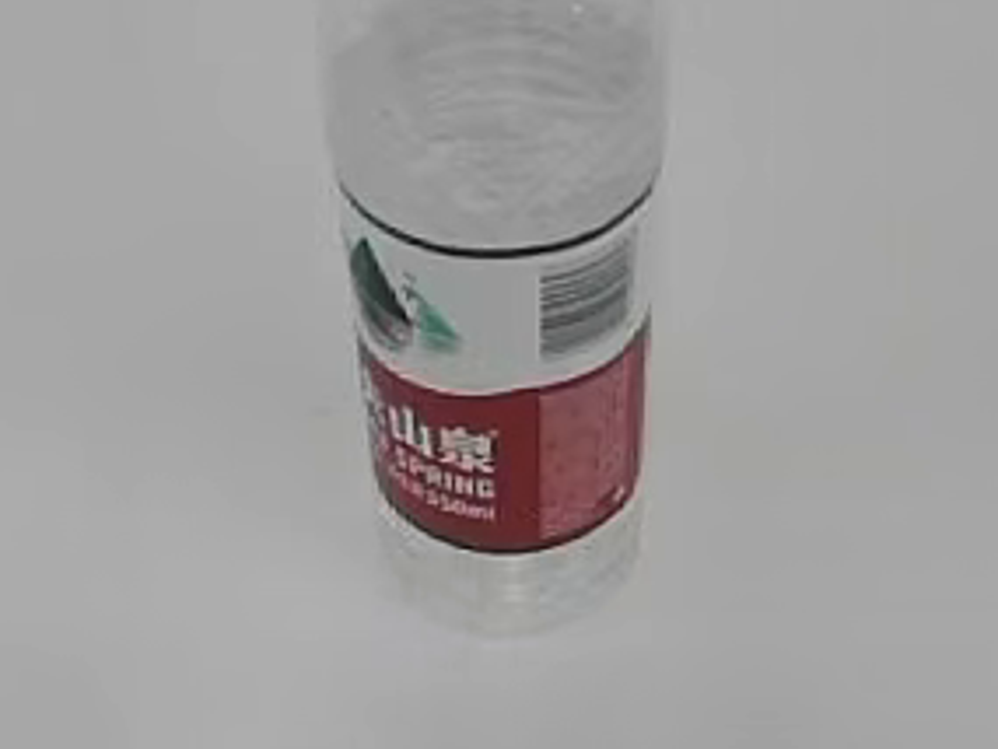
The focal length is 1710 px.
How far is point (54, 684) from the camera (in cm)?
40.2
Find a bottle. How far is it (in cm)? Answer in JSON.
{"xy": [488, 8], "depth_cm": 28.2}
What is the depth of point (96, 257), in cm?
49.2
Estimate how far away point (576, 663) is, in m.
0.401
